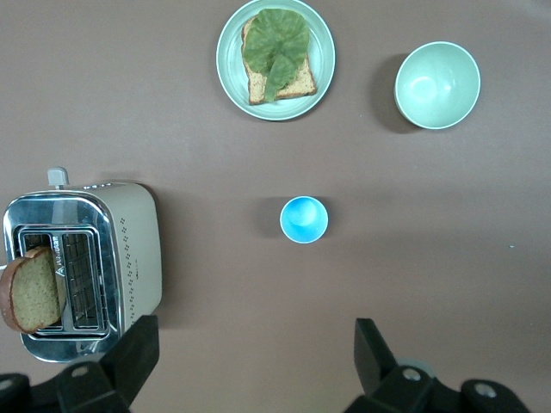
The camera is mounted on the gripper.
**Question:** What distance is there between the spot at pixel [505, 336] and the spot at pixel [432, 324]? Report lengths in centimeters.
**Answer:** ~14.8 cm

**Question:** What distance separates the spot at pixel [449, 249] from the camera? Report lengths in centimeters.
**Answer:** ~62.7 cm

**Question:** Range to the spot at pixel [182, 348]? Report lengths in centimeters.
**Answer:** ~66.7 cm

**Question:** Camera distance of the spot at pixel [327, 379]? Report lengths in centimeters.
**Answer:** ~67.3 cm

